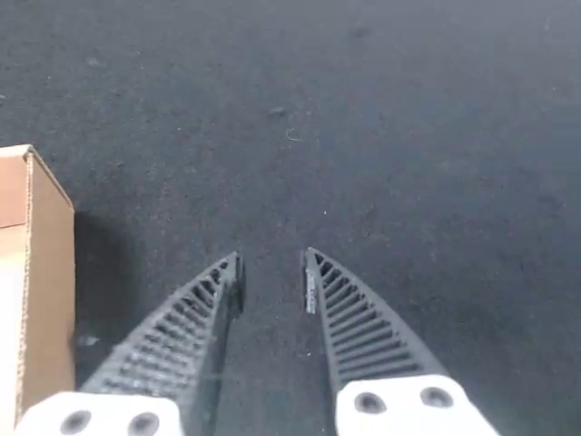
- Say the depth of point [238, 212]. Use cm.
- about 23.2 cm
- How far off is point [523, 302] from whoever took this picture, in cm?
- about 20.6 cm
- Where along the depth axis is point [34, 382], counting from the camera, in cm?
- about 12.5 cm
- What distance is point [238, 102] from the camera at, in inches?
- about 11.1 in
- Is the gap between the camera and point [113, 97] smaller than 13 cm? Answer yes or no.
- no
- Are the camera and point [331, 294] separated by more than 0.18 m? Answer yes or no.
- no
